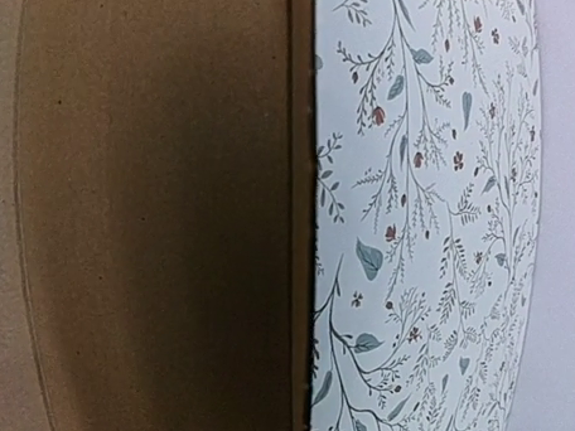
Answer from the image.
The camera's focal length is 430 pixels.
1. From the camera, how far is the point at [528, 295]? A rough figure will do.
52 cm
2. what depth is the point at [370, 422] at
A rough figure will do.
30 cm
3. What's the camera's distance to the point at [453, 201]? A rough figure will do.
33 cm
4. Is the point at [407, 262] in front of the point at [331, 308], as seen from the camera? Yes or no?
No
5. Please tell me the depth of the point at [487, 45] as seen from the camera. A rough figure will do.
34 cm
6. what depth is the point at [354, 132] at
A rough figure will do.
24 cm
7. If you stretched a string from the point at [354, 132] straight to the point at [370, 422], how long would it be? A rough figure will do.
22 cm
